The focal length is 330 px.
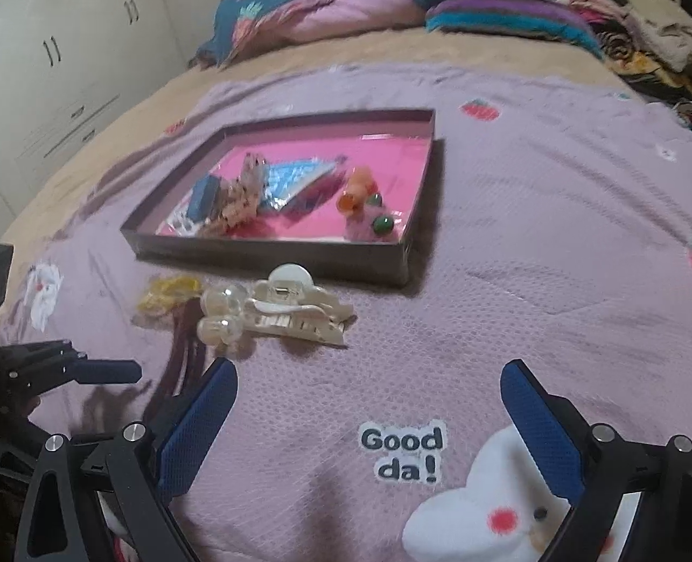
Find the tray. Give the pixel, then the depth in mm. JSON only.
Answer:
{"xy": [286, 246], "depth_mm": 221}

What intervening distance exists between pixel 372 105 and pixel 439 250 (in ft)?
1.014

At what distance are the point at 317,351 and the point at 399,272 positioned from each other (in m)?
0.073

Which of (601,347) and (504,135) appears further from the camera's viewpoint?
(504,135)

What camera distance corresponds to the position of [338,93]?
48.8 cm

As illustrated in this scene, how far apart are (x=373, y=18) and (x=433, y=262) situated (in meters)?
1.231

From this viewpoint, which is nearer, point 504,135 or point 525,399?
point 525,399

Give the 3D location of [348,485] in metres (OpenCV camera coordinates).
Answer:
(0.000, 0.107, 0.148)

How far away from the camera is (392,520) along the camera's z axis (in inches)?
5.19

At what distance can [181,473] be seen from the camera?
0.227 ft

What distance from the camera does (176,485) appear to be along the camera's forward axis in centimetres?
6.5

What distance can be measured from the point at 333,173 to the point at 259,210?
82 millimetres

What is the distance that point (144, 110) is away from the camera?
1.003 metres

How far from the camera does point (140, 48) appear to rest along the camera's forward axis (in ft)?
5.710

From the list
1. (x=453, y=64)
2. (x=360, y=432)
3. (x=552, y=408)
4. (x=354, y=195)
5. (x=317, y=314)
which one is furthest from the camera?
(x=453, y=64)

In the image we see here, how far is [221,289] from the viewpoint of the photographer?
21.9cm

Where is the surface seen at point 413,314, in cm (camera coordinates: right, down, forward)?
(4.2, 2.1, 20.6)

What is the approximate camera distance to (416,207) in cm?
22.2
